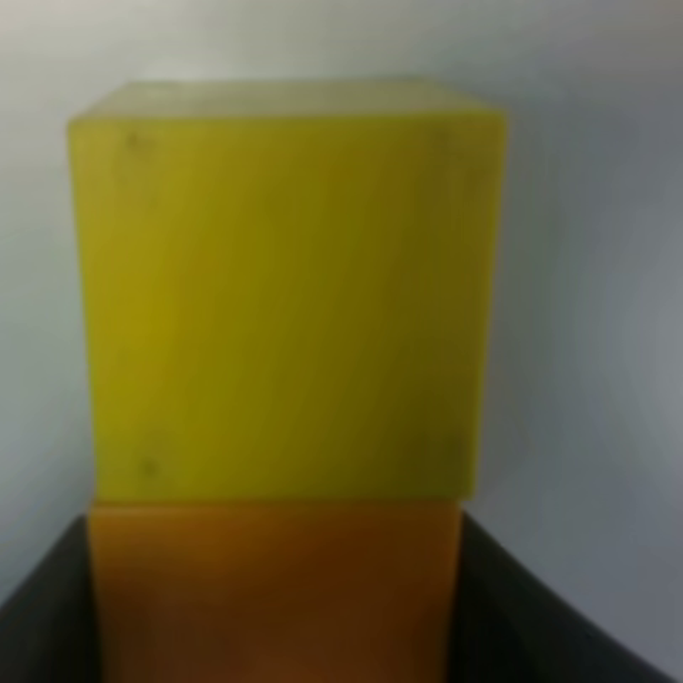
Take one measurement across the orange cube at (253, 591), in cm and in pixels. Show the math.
Physical size ≈ 4.4 cm
Edge pixels: (94, 591), (453, 591)
Size in the image = 453 − 94 = 359 px
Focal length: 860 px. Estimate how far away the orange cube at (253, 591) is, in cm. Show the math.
Distance = focal length × physical size ÷ size in the image = 860 × 4.4 ÷ 359 = 10.5 cm
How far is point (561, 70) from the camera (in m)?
0.116
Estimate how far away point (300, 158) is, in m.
0.090
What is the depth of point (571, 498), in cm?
14.0
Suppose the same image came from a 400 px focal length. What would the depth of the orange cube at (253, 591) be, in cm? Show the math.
Distance = focal length × physical size ÷ size in the image = 400 × 4.4 ÷ 359 = 4.9 cm
